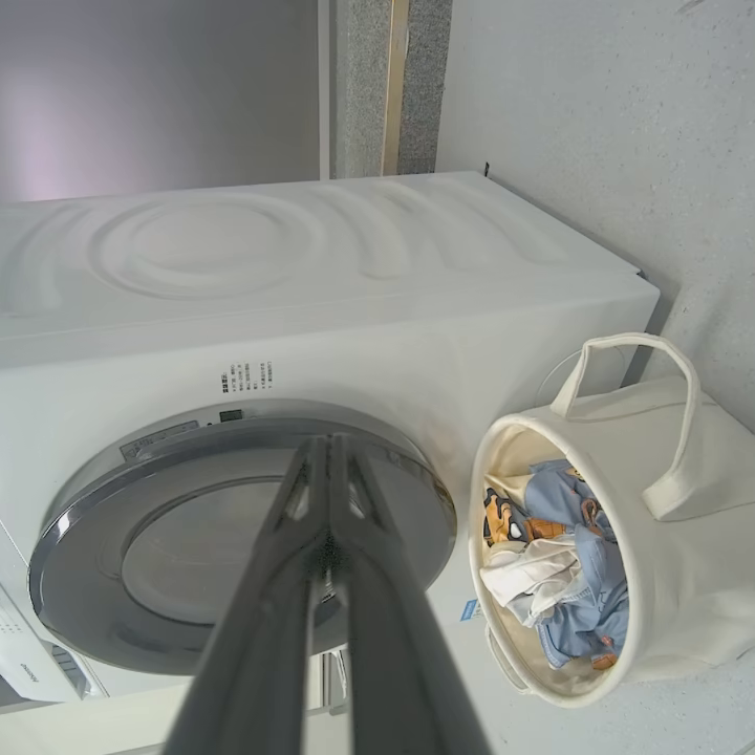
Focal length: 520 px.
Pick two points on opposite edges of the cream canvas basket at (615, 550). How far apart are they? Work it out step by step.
Real span ≈ 33.8 cm
Edges: (501, 665), (740, 425)
Apparent span = √((740 - 501)² + (665 - 425)²) = 339 px
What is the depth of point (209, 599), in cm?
67.7
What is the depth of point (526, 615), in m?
0.481
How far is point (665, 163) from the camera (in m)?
0.538
